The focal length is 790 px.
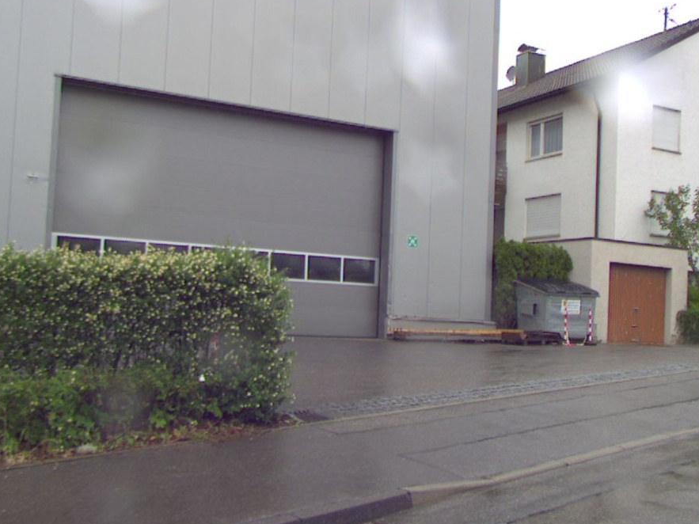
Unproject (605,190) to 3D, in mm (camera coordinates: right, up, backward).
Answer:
(8193, 2214, -25865)

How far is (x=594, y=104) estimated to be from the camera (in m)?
26.5

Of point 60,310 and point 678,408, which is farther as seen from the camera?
point 678,408

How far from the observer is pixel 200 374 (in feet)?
22.9

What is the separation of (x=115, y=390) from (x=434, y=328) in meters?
12.7

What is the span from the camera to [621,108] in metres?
25.5

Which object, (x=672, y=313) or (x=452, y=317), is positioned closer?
(x=452, y=317)

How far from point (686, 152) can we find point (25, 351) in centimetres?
2489

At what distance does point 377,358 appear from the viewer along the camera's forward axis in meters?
13.3

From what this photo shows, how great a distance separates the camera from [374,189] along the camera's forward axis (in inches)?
771

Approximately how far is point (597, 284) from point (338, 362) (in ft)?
37.2

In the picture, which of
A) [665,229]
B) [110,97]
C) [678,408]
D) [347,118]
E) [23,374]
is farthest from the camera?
[665,229]

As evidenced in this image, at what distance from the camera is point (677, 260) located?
22841mm

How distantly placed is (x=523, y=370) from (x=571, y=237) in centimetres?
1075

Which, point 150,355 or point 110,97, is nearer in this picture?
point 150,355

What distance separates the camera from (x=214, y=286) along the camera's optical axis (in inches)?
277

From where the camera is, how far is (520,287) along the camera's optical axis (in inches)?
820

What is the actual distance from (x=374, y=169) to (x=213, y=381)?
13.1 m

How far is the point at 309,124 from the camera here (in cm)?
1887

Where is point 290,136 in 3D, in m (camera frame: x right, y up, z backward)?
(-1.41, 2.87, -18.63)

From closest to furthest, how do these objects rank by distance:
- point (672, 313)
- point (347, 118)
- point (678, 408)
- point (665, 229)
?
1. point (678, 408)
2. point (347, 118)
3. point (672, 313)
4. point (665, 229)

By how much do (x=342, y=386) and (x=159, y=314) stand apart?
137 inches

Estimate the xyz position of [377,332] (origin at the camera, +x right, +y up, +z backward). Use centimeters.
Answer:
(66, -169, -1954)
